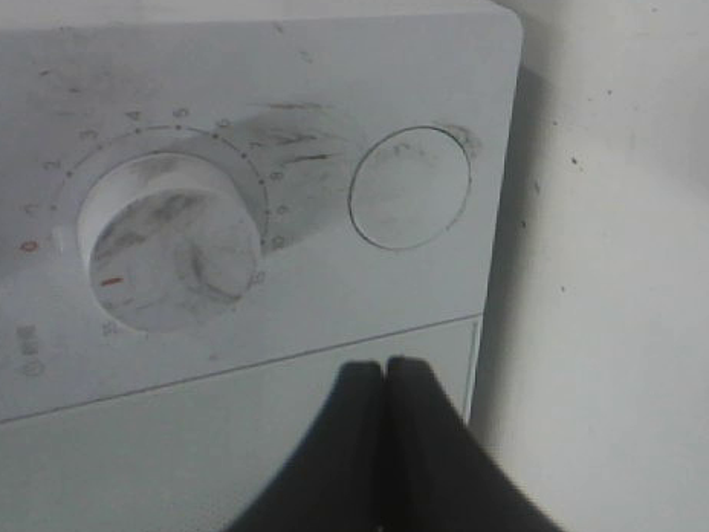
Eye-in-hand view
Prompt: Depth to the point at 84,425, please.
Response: approx. 0.196 meters

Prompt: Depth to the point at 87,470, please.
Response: approx. 0.203 meters

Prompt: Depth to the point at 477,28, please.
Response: approx. 0.183 meters

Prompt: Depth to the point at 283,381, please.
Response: approx. 0.213 meters

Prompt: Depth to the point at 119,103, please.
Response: approx. 0.160 meters

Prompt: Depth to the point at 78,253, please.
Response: approx. 0.172 meters

